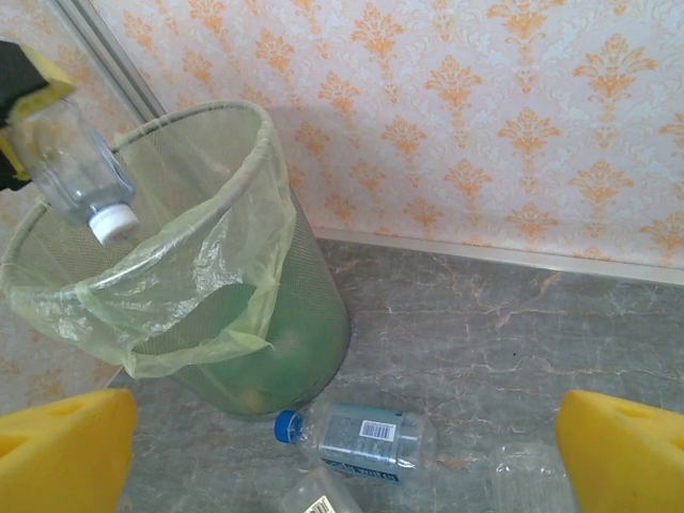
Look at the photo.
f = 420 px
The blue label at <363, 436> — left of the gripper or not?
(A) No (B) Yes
(A)
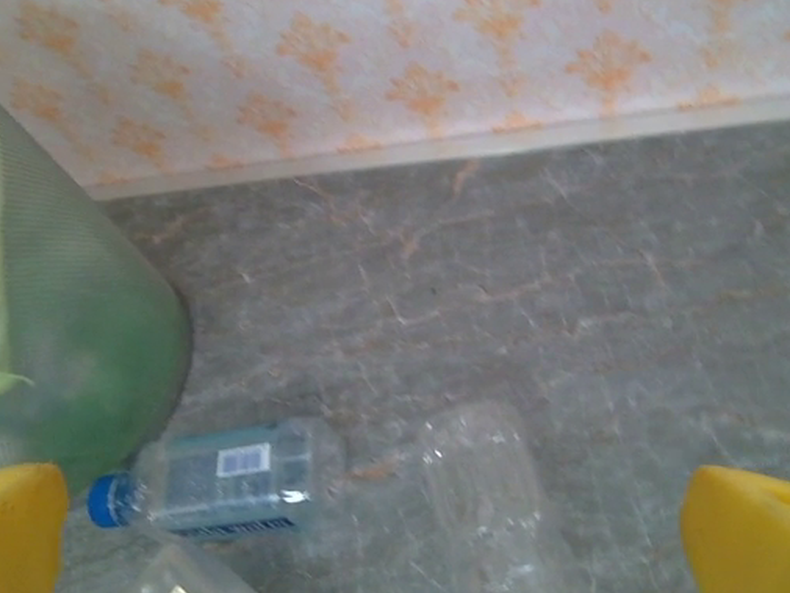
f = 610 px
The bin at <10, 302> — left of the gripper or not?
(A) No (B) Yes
(B)
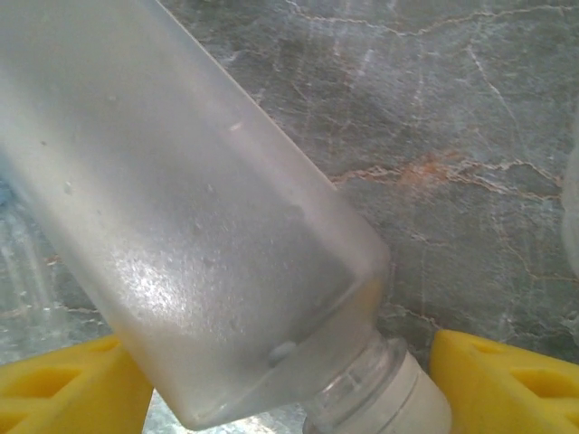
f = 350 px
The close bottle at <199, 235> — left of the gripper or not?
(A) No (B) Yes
(B)
